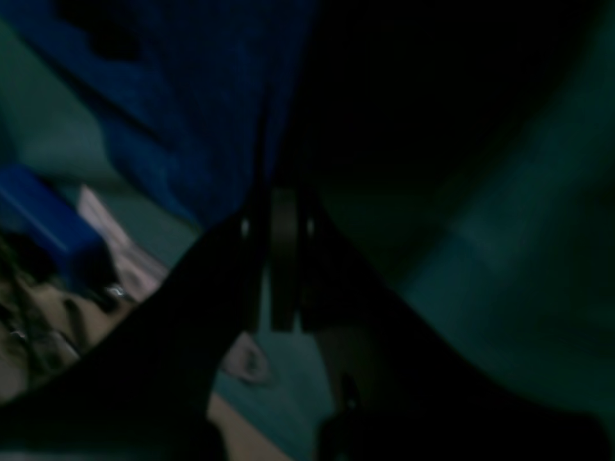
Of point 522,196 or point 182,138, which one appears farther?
point 182,138

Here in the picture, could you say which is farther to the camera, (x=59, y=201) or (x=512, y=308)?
(x=59, y=201)

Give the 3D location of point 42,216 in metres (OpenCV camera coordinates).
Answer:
(-0.231, -0.012, 0.283)

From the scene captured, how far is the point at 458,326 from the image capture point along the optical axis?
0.145m

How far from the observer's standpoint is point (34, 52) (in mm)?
223

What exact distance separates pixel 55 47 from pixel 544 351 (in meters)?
0.297

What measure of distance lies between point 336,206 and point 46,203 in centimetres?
28.6

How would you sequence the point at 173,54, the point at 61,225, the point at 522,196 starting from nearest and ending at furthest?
the point at 522,196 → the point at 173,54 → the point at 61,225

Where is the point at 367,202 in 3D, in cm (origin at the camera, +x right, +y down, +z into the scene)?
(2.3, -1.1, 13.9)

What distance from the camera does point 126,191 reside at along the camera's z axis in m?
0.238

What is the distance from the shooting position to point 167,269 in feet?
0.839

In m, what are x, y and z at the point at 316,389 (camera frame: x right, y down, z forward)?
(0.005, 0.104, 0.228)

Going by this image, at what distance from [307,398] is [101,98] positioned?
0.766 ft

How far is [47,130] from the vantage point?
0.870 feet

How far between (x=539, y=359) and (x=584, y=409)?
0.024 metres

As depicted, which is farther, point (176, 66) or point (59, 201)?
point (59, 201)

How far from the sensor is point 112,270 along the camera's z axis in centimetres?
30.7

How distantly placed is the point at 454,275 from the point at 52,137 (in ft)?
1.011

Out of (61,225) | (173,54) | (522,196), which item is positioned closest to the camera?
(522,196)

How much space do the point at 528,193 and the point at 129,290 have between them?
12.14 inches

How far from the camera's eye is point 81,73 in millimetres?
200

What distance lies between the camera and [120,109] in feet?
0.639

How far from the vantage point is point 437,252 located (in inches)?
5.26
